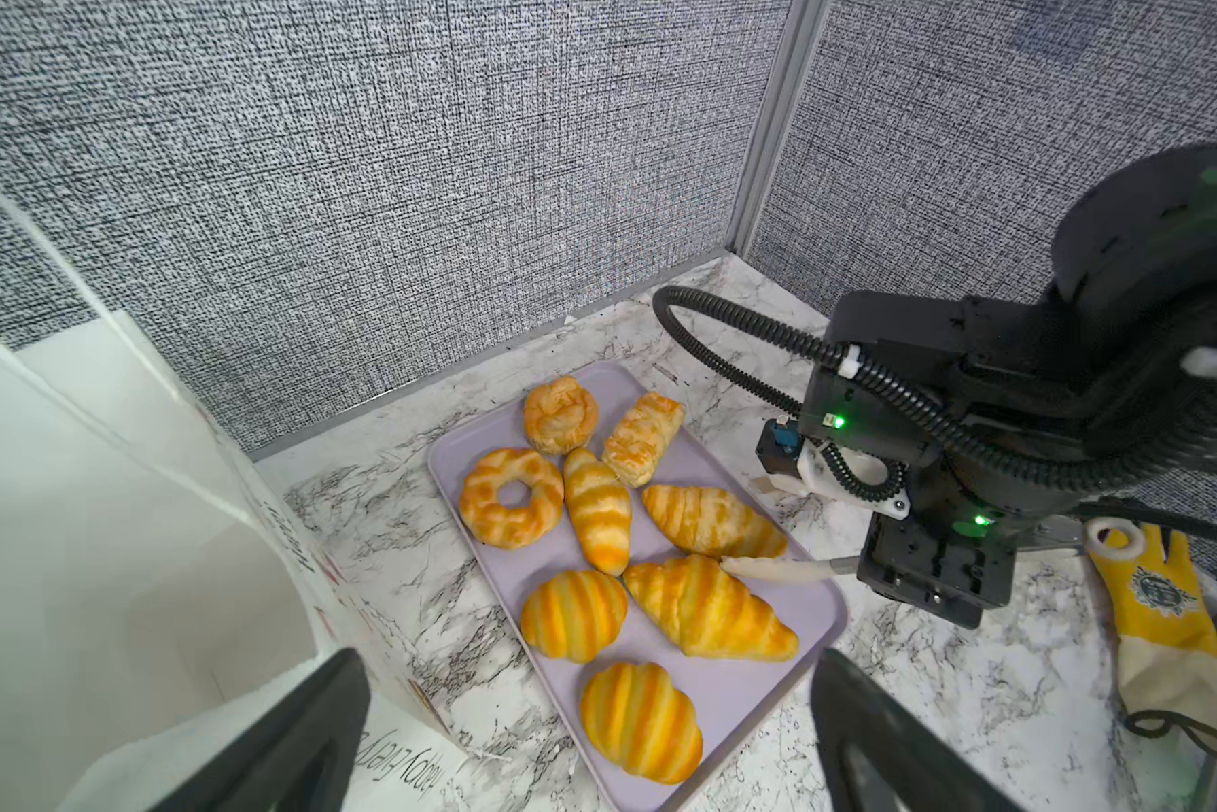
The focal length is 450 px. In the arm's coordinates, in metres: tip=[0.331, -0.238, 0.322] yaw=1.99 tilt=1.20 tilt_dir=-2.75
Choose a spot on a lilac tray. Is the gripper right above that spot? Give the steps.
Lilac tray: pixel (810, 610)
Where the gripper would land: (556, 802)
Gap right in the image ≈ 0.233 m
Gap up in the image ≈ 0.129 m
Image right, in the arm's axes = (cos(yaw), sin(yaw)) = (cos(1.99), sin(1.99)) = (-0.407, 0.913)
Image up, in the arm's axes = (-sin(yaw), cos(yaw)) = (-0.913, -0.407)
Move = gap right * image right + gap up * image up = 0.233 * (-0.407, 0.913) + 0.129 * (-0.913, -0.407) = (-0.213, 0.160) m
New position = tip + move = (0.331, -0.238) + (-0.213, 0.160) = (0.118, -0.078) m
Length of the move = sqrt((-0.213)^2 + 0.160^2) = 0.266 m
Lined up (within 0.02 m)? 0.266 >= 0.02, so no
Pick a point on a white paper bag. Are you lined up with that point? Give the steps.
White paper bag: pixel (90, 525)
Where the gripper would land: (556, 802)
Gap right in the image ≈ -0.245 m
Gap up in the image ≈ 0.095 m
Image right, in the arm's axes = (cos(yaw), sin(yaw)) = (cos(1.99), sin(1.99)) = (-0.407, 0.913)
Image up, in the arm's axes = (-sin(yaw), cos(yaw)) = (-0.913, -0.407)
Move = gap right * image right + gap up * image up = -0.245 * (-0.407, 0.913) + 0.095 * (-0.913, -0.407) = (0.013, -0.262) m
New position = tip + move = (0.331, -0.238) + (0.013, -0.262) = (0.344, -0.500) m
Length of the move = sqrt(0.013^2 + (-0.262)^2) = 0.262 m
Lined up (within 0.02 m)? 0.262 >= 0.02, so no
